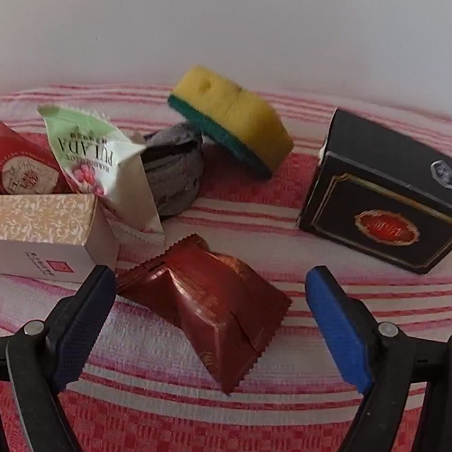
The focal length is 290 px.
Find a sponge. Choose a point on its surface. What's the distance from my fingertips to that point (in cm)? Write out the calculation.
Where the fingertips would meet: at (211, 270), depth ≈ 12.9 cm
Sponge: at (228, 113), depth ≈ 14.8 cm
Forward = object depth - fingertip depth = 14.8 - 12.9 = 1.9 cm
Right of the fingertips ≈ 0.9 cm
Down from the fingertips ≈ -7.8 cm
Distance = sqrt(forward^2 + right^2 + down^2) = sqrt(1.9^2 + 0.9^2 + (-7.8)^2) = 8.1 cm
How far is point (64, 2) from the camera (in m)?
0.20
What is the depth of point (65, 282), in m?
0.13
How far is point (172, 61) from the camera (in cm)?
25.7
